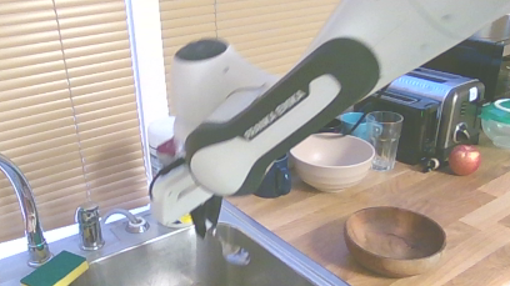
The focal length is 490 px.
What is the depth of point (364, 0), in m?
0.438
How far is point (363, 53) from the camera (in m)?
0.433
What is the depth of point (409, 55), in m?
0.440
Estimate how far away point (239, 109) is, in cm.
57.4
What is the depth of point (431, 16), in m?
0.404
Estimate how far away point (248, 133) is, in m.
0.514
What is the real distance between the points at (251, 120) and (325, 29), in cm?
11.5
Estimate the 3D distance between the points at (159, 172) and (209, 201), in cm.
14.9
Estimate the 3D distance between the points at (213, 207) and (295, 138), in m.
0.339
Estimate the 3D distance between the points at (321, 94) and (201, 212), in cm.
38.1
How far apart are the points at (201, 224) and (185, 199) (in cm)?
9.9
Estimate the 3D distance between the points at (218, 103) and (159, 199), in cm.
16.9
